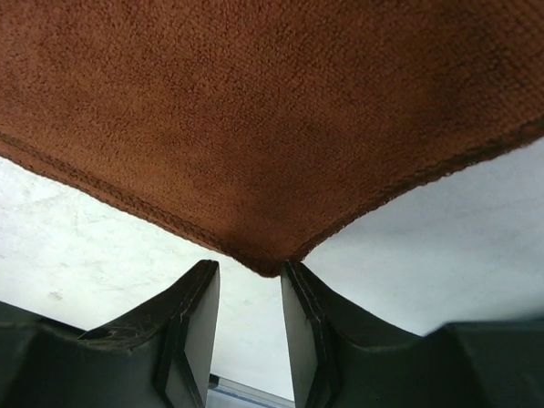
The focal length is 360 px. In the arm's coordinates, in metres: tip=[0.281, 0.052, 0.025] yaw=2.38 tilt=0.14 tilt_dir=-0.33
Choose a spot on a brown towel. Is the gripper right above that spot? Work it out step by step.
Brown towel: pixel (249, 127)
Where the gripper would land: (246, 241)
Gap right in the picture ≈ 0.000 m
Gap up in the picture ≈ 0.061 m
Picture right, in the arm's axes = (cos(yaw), sin(yaw)) = (cos(2.38), sin(2.38)) = (-0.724, 0.690)
Picture up, in the arm's axes = (-sin(yaw), cos(yaw)) = (-0.690, -0.724)
Move = gap right · picture right + gap up · picture up = 0.000 · (-0.724, 0.690) + 0.061 · (-0.690, -0.724) = (-0.042, -0.044) m
New position = tip + move = (0.281, 0.052) + (-0.042, -0.044) = (0.239, 0.008) m
Length of the move = √((-0.042)² + (-0.044)²) = 0.061 m
Lined up (within 0.02 m)? 0.061 ≥ 0.02, so no
